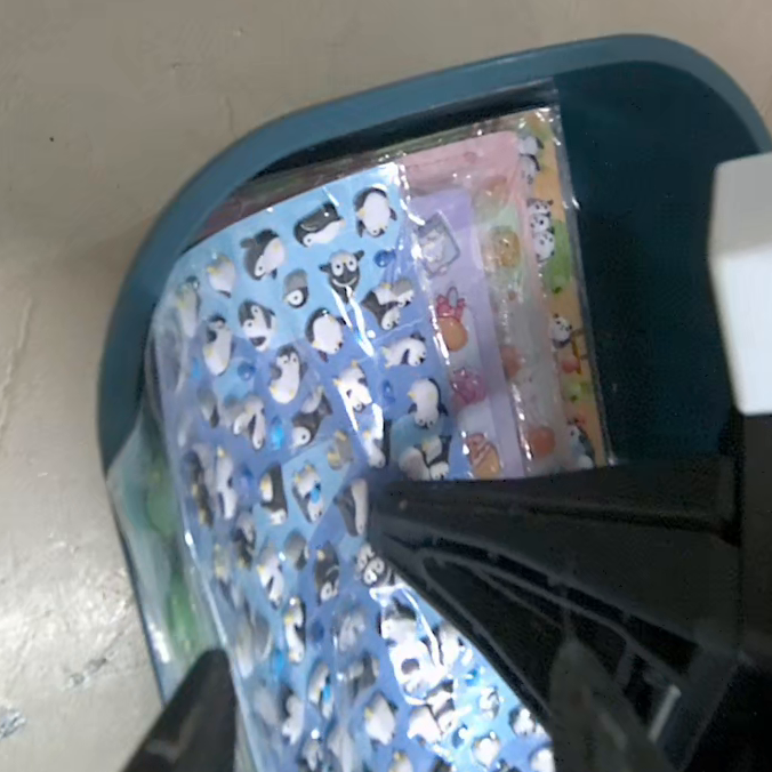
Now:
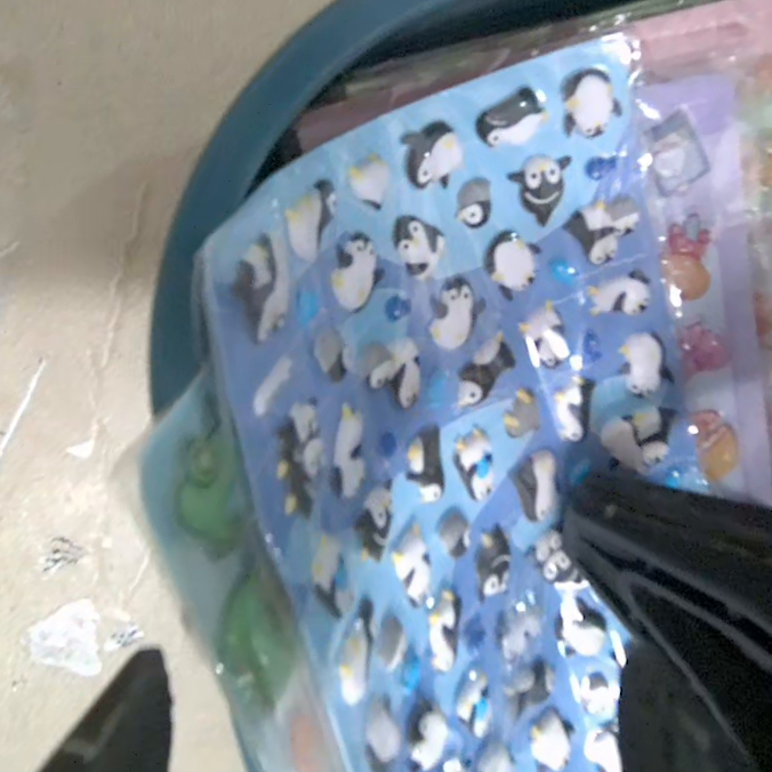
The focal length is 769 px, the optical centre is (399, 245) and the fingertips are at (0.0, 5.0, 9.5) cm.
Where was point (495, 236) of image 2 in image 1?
[312, 313]
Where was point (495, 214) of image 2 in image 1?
[311, 296]
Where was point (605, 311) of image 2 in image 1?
[395, 364]
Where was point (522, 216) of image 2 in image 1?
[331, 296]
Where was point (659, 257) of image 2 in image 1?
[430, 321]
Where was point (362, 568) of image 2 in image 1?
[241, 573]
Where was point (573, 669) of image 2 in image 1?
[393, 657]
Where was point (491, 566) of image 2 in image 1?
[325, 575]
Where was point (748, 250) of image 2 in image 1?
[493, 312]
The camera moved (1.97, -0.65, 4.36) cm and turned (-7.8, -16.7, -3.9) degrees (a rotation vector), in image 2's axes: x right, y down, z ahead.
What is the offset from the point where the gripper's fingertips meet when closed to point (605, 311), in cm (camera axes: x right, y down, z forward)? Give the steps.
Same point in image 1: (395, 364)
Lens distortion: small, but non-square pixels can throw off triangulation
Depth by eye ≈ 13.4 cm
Right of the camera = (x - centre x) × depth / focal length = (605 - 399) × 13.4 / 769 = 3.6 cm
Down from the camera = (y - centre y) × depth / focal length = (311 - 245) × 13.4 / 769 = 1.2 cm
From the fingertips = (right, down, depth) - fingertips = (3.6, 1.2, 13.4) - (0.0, 5.0, 9.5) = (3.6, -3.8, 3.9) cm
Between the fingers? no
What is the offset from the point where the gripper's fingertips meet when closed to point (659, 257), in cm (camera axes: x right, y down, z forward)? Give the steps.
Same point in image 1: (430, 321)
Lens distortion: small, but non-square pixels can throw off triangulation
Depth by eye ≈ 13.3 cm
Right of the camera = (x - centre x) × depth / focal length = (659 - 399) × 13.3 / 769 = 4.5 cm
Down from the camera = (y - centre y) × depth / focal length = (257 - 245) × 13.3 / 769 = 0.2 cm
From the fingertips = (right, down, depth) - fingertips = (4.5, 0.2, 13.3) - (0.0, 5.0, 9.5) = (4.5, -4.8, 3.8) cm
Between the fingers? no
